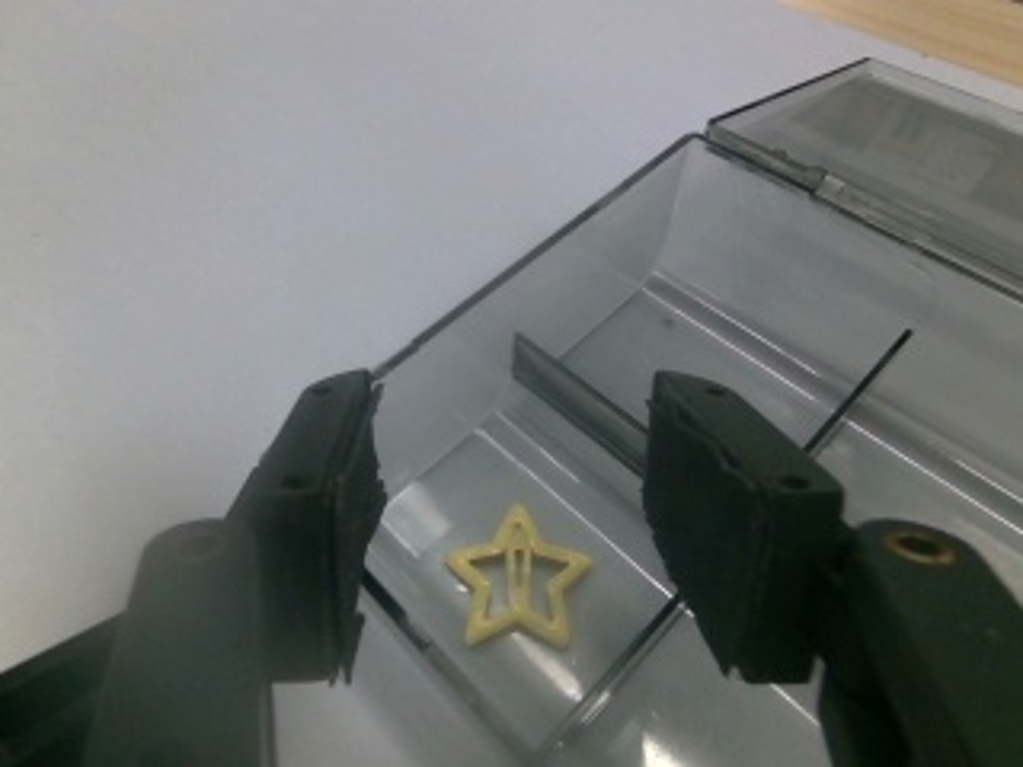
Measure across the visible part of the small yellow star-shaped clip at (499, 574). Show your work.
True span ≈ 2.6 cm
Opposite edges: (455, 573), (579, 578)
Span in pixels = √((579 - 455)² + (578 - 573)²) = 124 px
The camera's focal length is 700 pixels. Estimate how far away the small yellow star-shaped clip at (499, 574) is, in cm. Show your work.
Depth = focal length · true span / span in pixels = 700 · 2.6 / 124 = 14.7 cm
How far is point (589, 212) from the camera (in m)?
0.145
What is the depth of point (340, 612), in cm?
7.6
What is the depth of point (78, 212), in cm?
22.6
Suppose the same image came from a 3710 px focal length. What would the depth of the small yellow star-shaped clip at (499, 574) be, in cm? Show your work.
Depth = focal length · true span / span in pixels = 3710 · 2.6 / 124 = 77.8 cm
